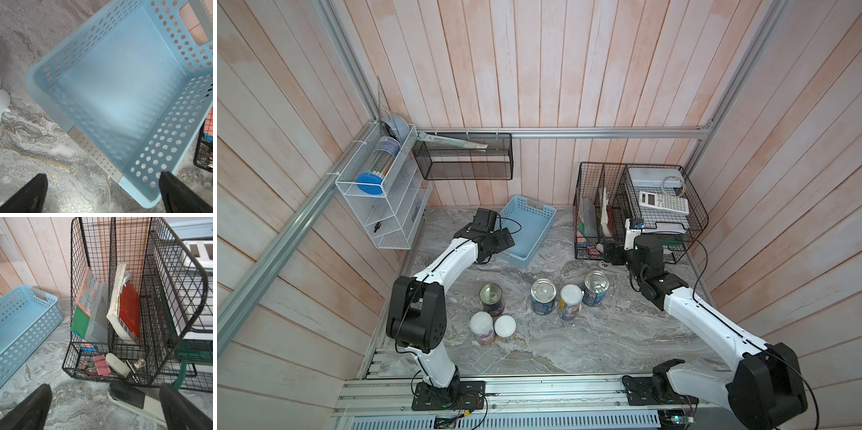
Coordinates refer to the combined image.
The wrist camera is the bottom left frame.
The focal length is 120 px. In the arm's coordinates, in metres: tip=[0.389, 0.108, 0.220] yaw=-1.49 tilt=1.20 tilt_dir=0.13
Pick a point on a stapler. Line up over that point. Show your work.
Stapler: pixel (129, 397)
Going straight down, the gripper lands at: (119, 420)
Error right in the image ~ 0.021 m
Error up in the image ~ 0.025 m
Image right, in the arm's axes = (cos(yaw), sin(yaw)) = (cos(-1.49), sin(-1.49)) = (0.081, -0.997)
Image up, in the arm's axes = (-sin(yaw), cos(yaw)) = (0.997, 0.081)
Move = error right * image right + error up * image up = 0.021 * (0.081, -0.997) + 0.025 * (0.997, 0.081) = (0.027, -0.019) m
Goal = tip + move = (0.389, 0.108) + (0.027, -0.019) = (0.416, 0.089) m
Length of the move = sqrt(0.027**2 + (-0.019)**2) = 0.033 m
Already lined up (within 0.02 m)? 0.033 >= 0.02, so no
